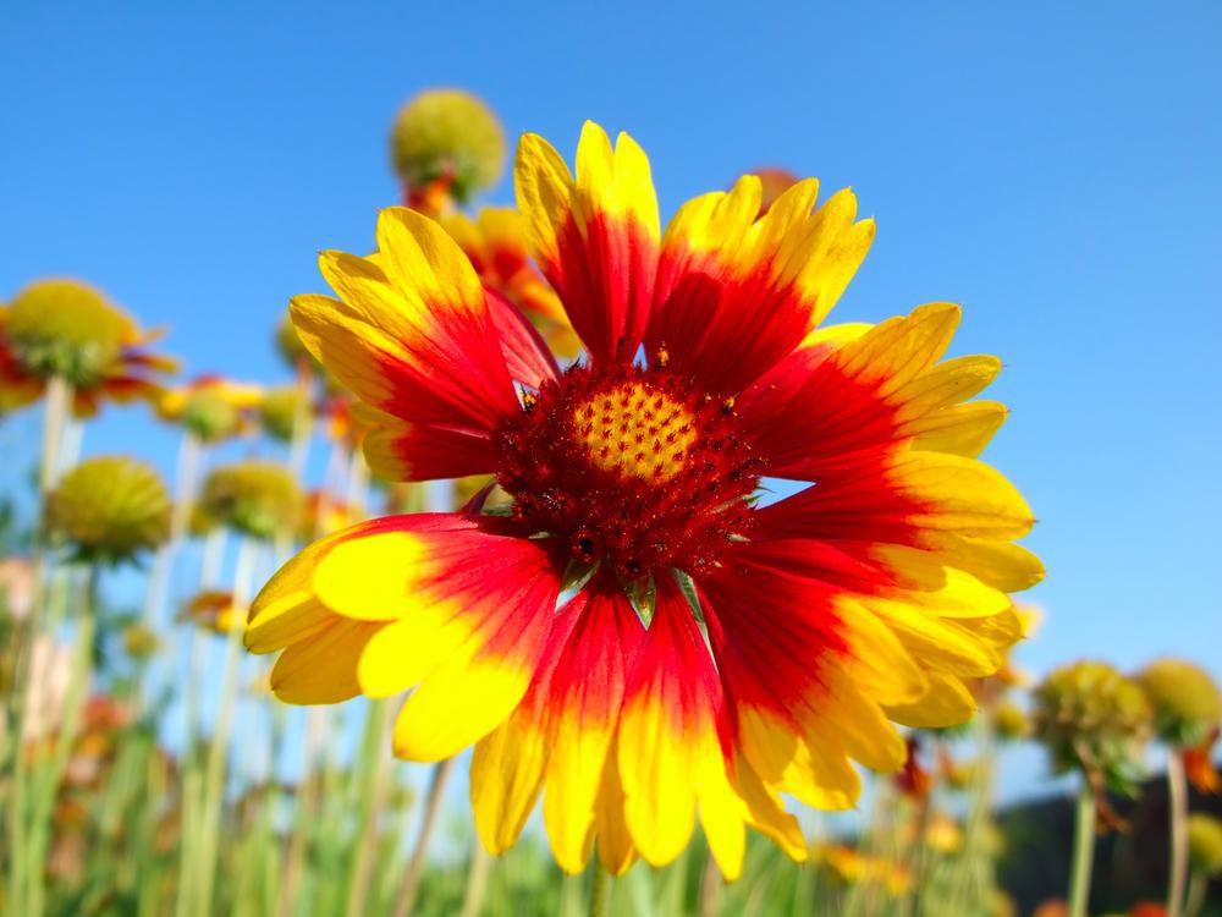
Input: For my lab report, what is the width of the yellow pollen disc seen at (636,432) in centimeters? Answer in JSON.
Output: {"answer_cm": 1.1}
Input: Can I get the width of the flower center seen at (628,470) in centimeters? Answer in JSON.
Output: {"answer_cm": 2.3}
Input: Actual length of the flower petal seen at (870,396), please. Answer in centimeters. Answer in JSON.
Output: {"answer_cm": 2.3}
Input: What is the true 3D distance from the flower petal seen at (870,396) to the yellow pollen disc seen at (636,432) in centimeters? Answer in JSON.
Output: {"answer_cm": 2.1}
